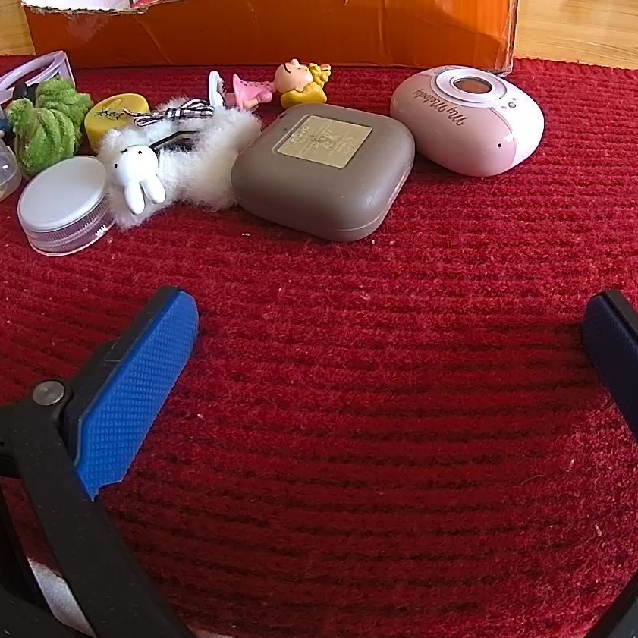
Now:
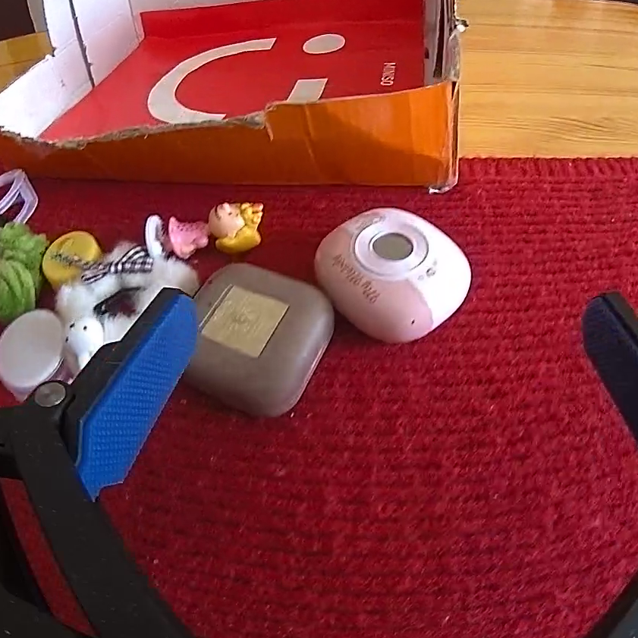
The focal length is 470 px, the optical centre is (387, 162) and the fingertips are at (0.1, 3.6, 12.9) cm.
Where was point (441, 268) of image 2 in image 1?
[520, 104]
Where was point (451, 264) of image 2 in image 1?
[527, 105]
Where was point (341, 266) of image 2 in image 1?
[424, 97]
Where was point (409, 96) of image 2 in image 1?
out of view
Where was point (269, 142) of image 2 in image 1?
[343, 6]
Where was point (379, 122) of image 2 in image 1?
out of view
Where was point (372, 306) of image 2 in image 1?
[458, 129]
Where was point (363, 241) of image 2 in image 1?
[443, 80]
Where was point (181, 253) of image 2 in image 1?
[244, 105]
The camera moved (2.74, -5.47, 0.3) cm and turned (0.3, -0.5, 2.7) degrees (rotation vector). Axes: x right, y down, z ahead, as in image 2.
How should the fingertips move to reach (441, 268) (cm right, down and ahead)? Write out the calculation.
Same point in image 1: (520, 104)
Lens distortion: small
Without the rotation = (520, 104) rotated by (-0.3, 0.5, -2.7) degrees = (522, 100)
Disparity in y = 100 - 268 = -168 px
Pixels from centre = 100 - 162 = -62 px
Depth = (focal length * move down - pixels from centre * move ahead) / disparity = (470 * (-5.47) - (-62) * 0.3) / (-168) = (-2570.9 - (-18.6)) / (-168) = -2552.3 / (-168) = 15.2 cm
Right of the camera = (x - centre x) * depth / focal length = (441 - 387) * 15.2 / 470 = 1.7 cm
Down from the camera = (y - centre y) * depth / focal length = (268 - 162) * 15.2 / 470 = 3.4 cm
From the fingertips = (right, down, depth) - fingertips = (1.7, 3.4, 15.2) - (0.1, 3.6, 12.9) = (1.6, -0.2, 2.3) cm
Would closing now pinch that exact spot? no
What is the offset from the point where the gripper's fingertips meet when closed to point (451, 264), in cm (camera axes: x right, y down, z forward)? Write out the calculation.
Same point in image 1: (527, 105)
Lens distortion: small
Without the rotation = (527, 105) rotated by (-0.3, 0.5, -2.7) degrees = (529, 101)
Disparity in y = 101 - 264 = -163 px
Pixels from centre = 101 - 162 = -61 px
Depth = (focal length * move down - pixels from centre * move ahead) / disparity = (470 * (-5.47) - (-61) * 0.3) / (-163) = (-2570.9 - (-18.3)) / (-163) = -2552.6 / (-163) = 15.7 cm
Right of the camera = (x - centre x) * depth / focal length = (451 - 387) * 15.7 / 470 = 2.1 cm
Down from the camera = (y - centre y) * depth / focal length = (264 - 162) * 15.7 / 470 = 3.4 cm
From the fingertips = (right, down, depth) - fingertips = (2.1, 3.4, 15.7) - (0.1, 3.6, 12.9) = (2.0, -0.2, 2.8) cm
Would closing now pinch that exact spot? no
